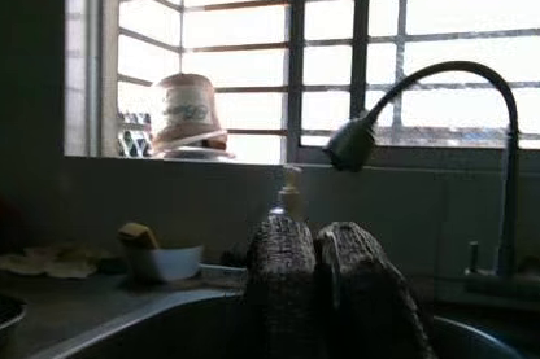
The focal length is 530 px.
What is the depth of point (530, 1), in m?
0.786
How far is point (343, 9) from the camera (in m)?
0.870
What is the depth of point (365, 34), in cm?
85.2
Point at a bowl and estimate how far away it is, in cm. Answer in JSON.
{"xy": [153, 265], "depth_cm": 80.6}
